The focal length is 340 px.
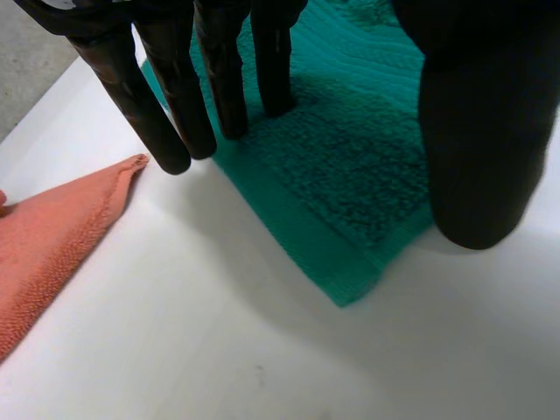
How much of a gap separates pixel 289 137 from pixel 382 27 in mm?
66

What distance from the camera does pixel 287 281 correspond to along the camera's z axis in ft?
0.384

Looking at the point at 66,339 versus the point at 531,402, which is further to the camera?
the point at 66,339

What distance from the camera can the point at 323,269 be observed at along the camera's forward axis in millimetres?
111

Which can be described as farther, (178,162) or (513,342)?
(178,162)

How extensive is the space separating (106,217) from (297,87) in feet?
0.407

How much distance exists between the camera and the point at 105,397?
130 mm

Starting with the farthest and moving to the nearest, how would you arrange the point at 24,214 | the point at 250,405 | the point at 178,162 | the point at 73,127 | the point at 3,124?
the point at 3,124
the point at 73,127
the point at 24,214
the point at 178,162
the point at 250,405

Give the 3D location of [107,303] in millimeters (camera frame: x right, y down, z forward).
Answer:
(-81, 42, 160)

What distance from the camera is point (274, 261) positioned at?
0.407ft

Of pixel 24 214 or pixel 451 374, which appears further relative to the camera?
pixel 24 214

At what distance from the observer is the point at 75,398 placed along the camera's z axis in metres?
0.137

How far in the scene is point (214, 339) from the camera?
11.9 cm

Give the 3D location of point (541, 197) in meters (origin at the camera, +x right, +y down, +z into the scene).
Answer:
(0.069, -0.004, 0.090)

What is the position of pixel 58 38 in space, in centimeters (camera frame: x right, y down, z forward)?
(-32.8, -25.8, 50.1)

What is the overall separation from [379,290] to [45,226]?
212mm

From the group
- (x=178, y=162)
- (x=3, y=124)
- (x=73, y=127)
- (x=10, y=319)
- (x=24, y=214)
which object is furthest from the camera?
(x=3, y=124)

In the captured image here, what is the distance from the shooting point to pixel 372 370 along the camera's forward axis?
0.296 feet

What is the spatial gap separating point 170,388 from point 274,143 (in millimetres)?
102

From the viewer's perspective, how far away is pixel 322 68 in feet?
0.519

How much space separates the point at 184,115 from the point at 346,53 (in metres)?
0.080

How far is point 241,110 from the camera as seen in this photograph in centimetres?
14.9

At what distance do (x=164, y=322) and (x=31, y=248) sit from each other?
12.8 centimetres
